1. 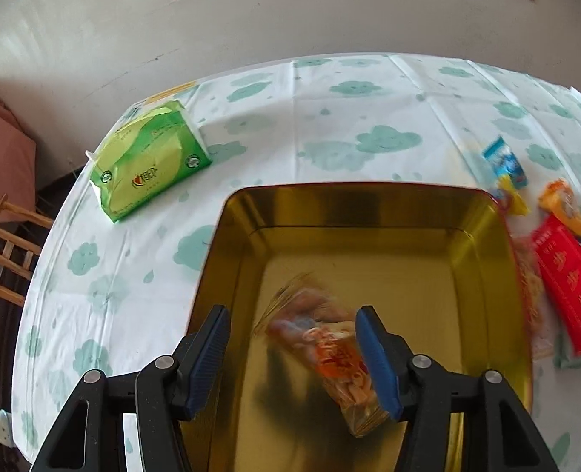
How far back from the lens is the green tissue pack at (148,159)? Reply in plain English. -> The scene depth at the green tissue pack at (148,159) is 22.8 centimetres.
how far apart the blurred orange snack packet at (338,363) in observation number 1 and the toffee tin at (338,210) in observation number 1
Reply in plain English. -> A string stretched from the blurred orange snack packet at (338,363) in observation number 1 to the toffee tin at (338,210) in observation number 1 would measure 9.7 centimetres.
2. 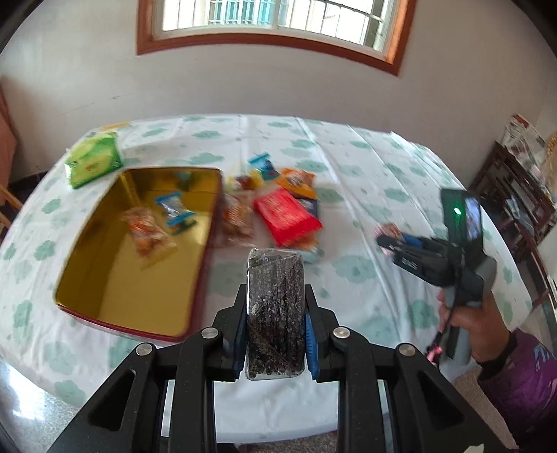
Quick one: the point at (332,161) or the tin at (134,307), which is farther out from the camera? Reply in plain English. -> In terms of distance to the camera, between the tin at (134,307) and the point at (332,161) the larger belongs to the point at (332,161).
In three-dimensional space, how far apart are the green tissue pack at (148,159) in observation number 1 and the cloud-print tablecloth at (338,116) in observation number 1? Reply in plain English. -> The straight-line distance between the green tissue pack at (148,159) in observation number 1 and the cloud-print tablecloth at (338,116) in observation number 1 is 20.8 centimetres.
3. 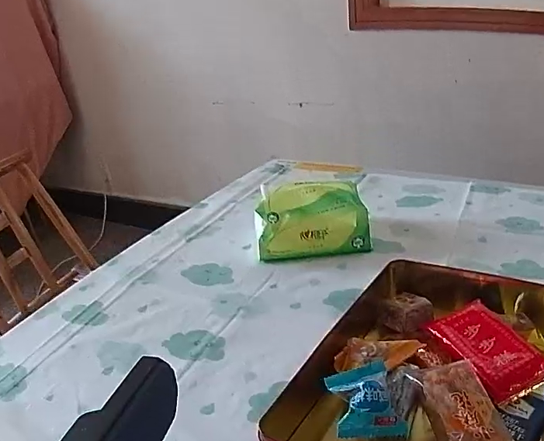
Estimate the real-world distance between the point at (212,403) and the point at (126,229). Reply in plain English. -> Going straight from the point at (212,403) to the point at (126,229) covers 204.6 centimetres.
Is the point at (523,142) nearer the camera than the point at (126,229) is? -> Yes
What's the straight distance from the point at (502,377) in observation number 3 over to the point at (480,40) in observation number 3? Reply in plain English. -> The actual distance between the point at (502,377) in observation number 3 and the point at (480,40) in observation number 3 is close to 117.0 centimetres.
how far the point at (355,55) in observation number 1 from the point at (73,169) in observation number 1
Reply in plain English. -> The distance from the point at (355,55) in observation number 1 to the point at (73,169) in observation number 1 is 209.5 centimetres.
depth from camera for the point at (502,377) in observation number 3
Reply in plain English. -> The range from the camera to the point at (502,377) in observation number 3 is 30.2 centimetres.
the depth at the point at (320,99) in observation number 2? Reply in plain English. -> Seen from the camera, the point at (320,99) in observation number 2 lies at a depth of 114.8 centimetres.
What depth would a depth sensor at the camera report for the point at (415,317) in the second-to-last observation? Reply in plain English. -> The camera sees the point at (415,317) in the second-to-last observation at a depth of 23.6 centimetres.
